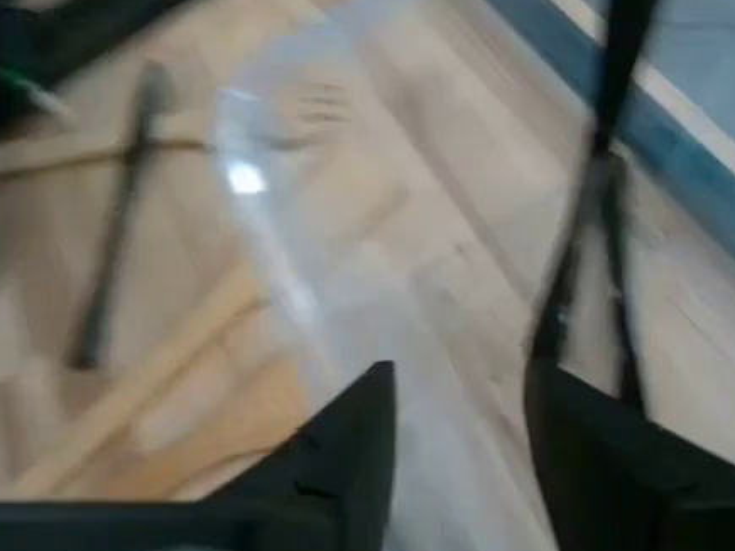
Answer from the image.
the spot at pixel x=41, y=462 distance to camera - 0.324 m
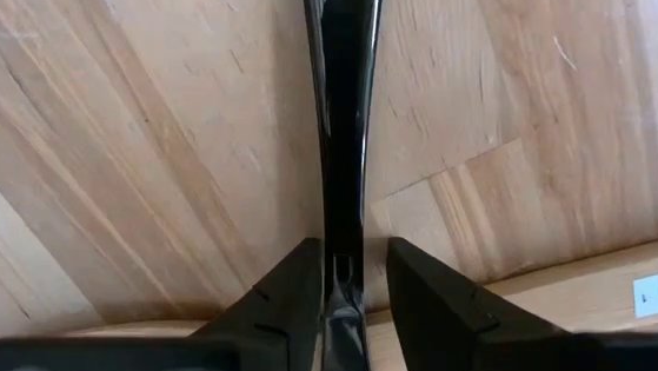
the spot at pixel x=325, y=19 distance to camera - 0.079 m
